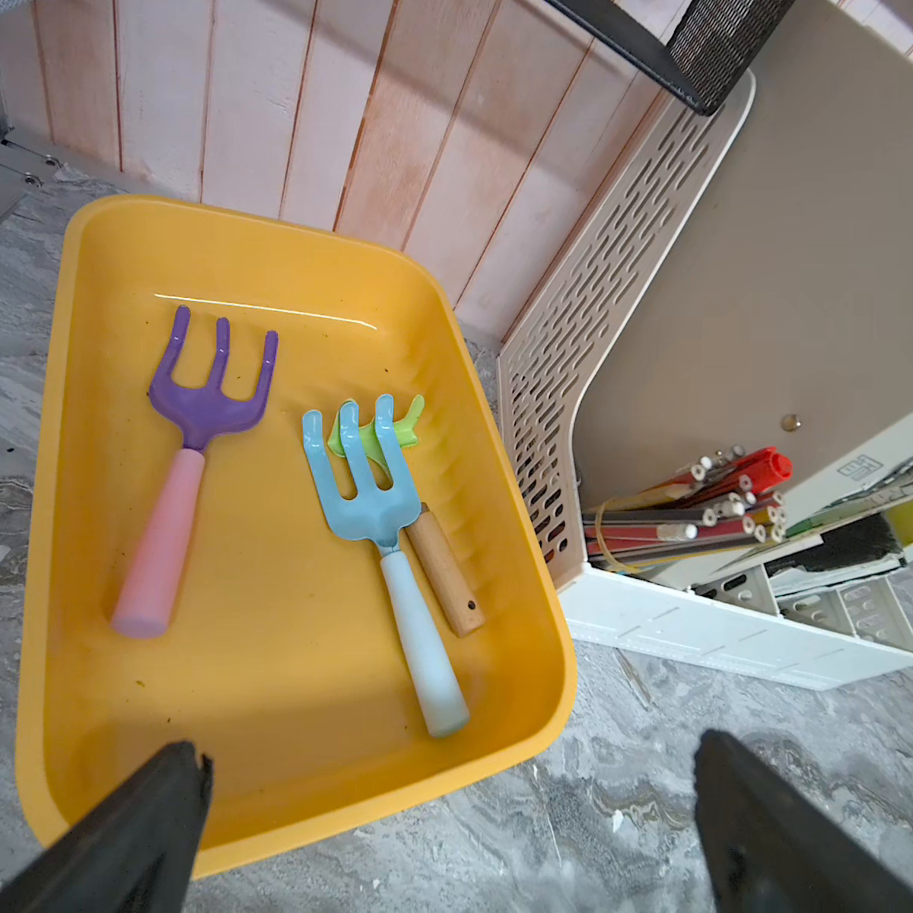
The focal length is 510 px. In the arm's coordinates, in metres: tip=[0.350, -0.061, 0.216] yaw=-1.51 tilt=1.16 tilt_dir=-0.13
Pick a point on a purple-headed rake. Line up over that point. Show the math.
Purple-headed rake: pixel (195, 442)
Going straight down, the gripper lands at: (303, 823)
Error right in the image ≈ -0.086 m
Error up in the image ≈ 0.185 m
Image right, in the arm's axes = (cos(yaw), sin(yaw)) = (cos(-1.51), sin(-1.51)) = (0.061, -0.998)
Image up, in the arm's axes = (-sin(yaw), cos(yaw)) = (0.998, 0.061)
Move = error right × image right + error up × image up = -0.086 × (0.061, -0.998) + 0.185 × (0.998, 0.061) = (0.179, 0.097) m
New position = tip + move = (0.350, -0.061) + (0.179, 0.097) = (0.529, 0.036) m
Distance to move = √(0.179² + 0.097²) = 0.204 m
Lined up to begin with (within 0.02 m)? 0.204 ≥ 0.02, so no
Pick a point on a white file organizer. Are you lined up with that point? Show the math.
White file organizer: pixel (599, 316)
Going straight down, the gripper lands at: (303, 823)
Error right in the image ≈ 0.145 m
Error up in the image ≈ 0.276 m
Image right, in the arm's axes = (cos(yaw), sin(yaw)) = (cos(-1.51), sin(-1.51)) = (0.061, -0.998)
Image up, in the arm's axes = (-sin(yaw), cos(yaw)) = (0.998, 0.061)
Move = error right × image right + error up × image up = 0.145 × (0.061, -0.998) + 0.276 × (0.998, 0.061) = (0.284, -0.128) m
New position = tip + move = (0.350, -0.061) + (0.284, -0.128) = (0.634, -0.189) m
Distance to move = √(0.284² + (-0.128)²) = 0.312 m
Lined up (within 0.02 m)? 0.312 ≥ 0.02, so no
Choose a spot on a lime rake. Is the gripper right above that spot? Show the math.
Lime rake: pixel (445, 565)
Going straight down, the gripper lands at: (303, 823)
Error right in the image ≈ 0.077 m
Error up in the image ≈ 0.136 m
Image right, in the arm's axes = (cos(yaw), sin(yaw)) = (cos(-1.51), sin(-1.51)) = (0.061, -0.998)
Image up, in the arm's axes = (-sin(yaw), cos(yaw)) = (0.998, 0.061)
Move = error right × image right + error up × image up = 0.077 × (0.061, -0.998) + 0.136 × (0.998, 0.061) = (0.140, -0.069) m
New position = tip + move = (0.350, -0.061) + (0.140, -0.069) = (0.490, -0.130) m
Distance to move = √(0.140² + (-0.069)²) = 0.156 m
Lined up (within 0.02 m)? 0.156 ≥ 0.02, so no
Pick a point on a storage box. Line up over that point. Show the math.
Storage box: pixel (42, 554)
Going straight down, the gripper lands at: (303, 823)
Error right in the image ≈ -0.115 m
Error up in the image ≈ 0.080 m
Image right, in the arm's axes = (cos(yaw), sin(yaw)) = (cos(-1.51), sin(-1.51)) = (0.061, -0.998)
Image up, in the arm's axes = (-sin(yaw), cos(yaw)) = (0.998, 0.061)
Move = error right × image right + error up × image up = -0.115 × (0.061, -0.998) + 0.080 × (0.998, 0.061) = (0.073, 0.120) m
New position = tip + move = (0.350, -0.061) + (0.073, 0.120) = (0.423, 0.059) m
Distance to move = √(0.073² + 0.120²) = 0.140 m
Lined up to begin with (within 0.02 m)? 0.140 ≥ 0.02, so no
